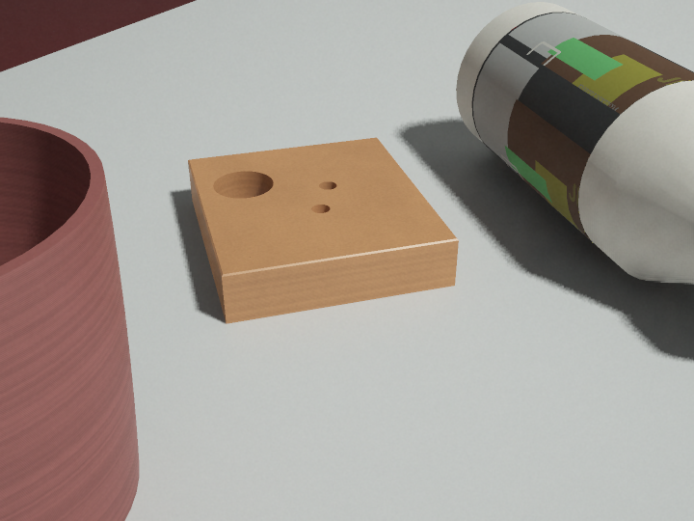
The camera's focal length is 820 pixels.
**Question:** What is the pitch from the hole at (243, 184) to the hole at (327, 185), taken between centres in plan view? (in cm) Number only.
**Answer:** 2.9

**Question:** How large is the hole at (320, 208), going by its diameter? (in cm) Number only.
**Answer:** 0.6

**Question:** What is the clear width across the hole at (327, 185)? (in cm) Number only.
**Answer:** 0.6

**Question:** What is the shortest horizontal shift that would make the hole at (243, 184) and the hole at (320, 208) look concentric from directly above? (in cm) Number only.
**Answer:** 3.2

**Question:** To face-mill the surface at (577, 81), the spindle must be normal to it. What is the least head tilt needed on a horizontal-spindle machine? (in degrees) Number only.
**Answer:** 52

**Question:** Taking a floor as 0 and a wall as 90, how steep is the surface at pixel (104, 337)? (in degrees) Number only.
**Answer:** 88

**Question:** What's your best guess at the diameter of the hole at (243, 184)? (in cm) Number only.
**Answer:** 2.1

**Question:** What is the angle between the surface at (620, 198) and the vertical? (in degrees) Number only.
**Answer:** 10

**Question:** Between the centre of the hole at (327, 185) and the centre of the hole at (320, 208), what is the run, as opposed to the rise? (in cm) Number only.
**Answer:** 1.7

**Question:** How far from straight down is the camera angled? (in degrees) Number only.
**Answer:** 58

